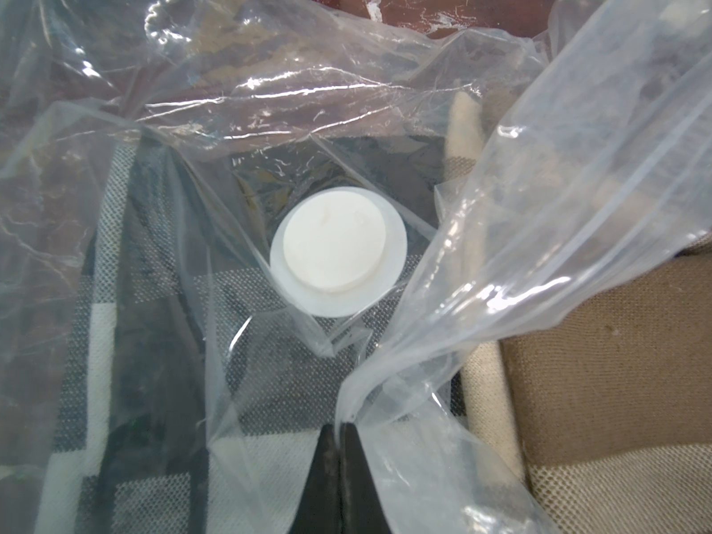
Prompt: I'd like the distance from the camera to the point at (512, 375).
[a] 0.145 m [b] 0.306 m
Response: a

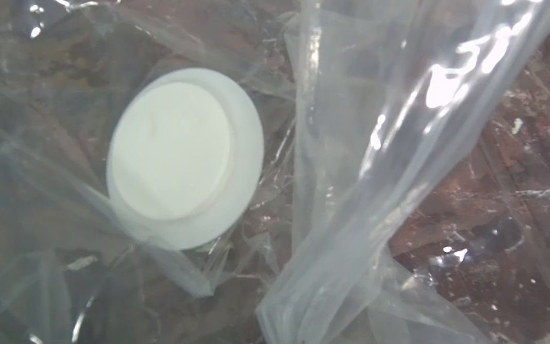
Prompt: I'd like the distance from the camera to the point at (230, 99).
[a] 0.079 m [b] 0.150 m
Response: b

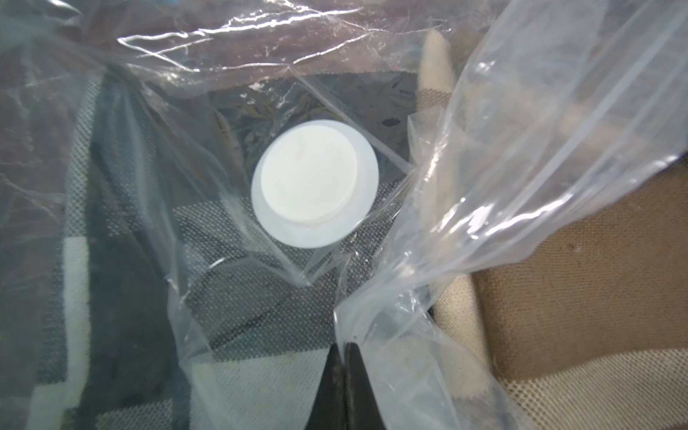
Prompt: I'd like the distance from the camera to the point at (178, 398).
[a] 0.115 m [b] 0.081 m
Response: a

